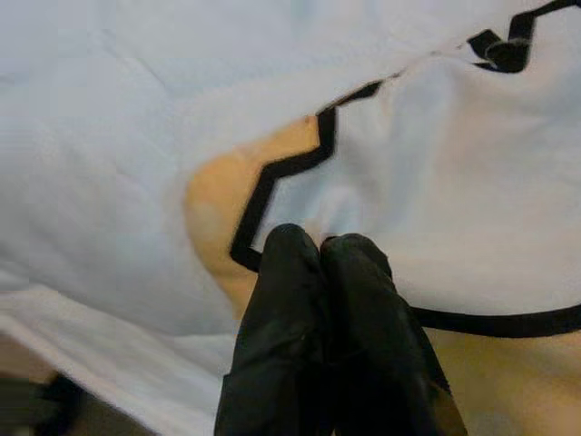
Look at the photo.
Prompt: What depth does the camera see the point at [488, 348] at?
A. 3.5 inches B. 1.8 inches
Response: A

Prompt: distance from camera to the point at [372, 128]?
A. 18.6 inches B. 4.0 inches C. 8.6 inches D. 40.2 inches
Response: B

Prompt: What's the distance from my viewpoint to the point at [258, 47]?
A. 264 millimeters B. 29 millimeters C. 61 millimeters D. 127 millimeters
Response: D

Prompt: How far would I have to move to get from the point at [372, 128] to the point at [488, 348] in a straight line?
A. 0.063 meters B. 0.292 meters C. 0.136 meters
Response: A

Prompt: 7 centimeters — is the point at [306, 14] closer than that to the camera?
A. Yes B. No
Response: B

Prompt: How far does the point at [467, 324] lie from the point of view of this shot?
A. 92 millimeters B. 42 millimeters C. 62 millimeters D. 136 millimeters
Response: A

